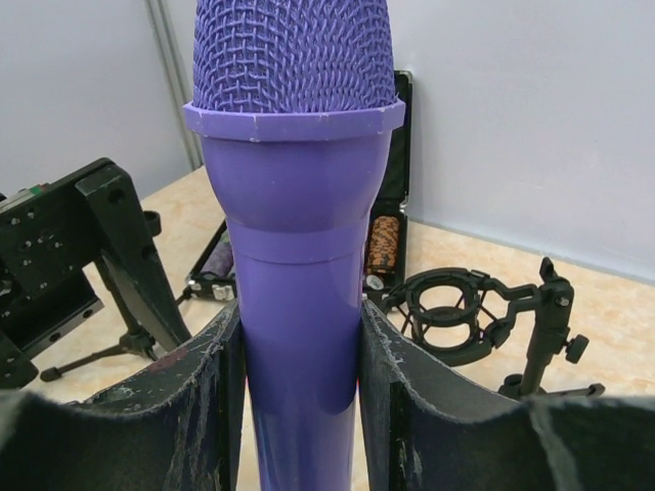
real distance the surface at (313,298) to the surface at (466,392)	4cm.
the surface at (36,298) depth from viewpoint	20cm.
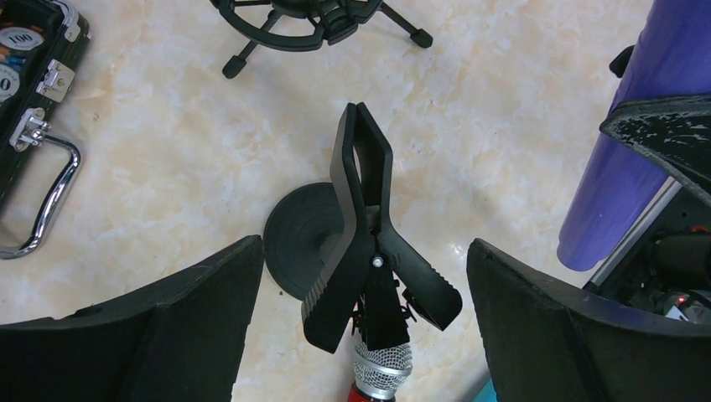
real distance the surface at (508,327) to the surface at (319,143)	26cm.
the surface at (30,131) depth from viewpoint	27cm.
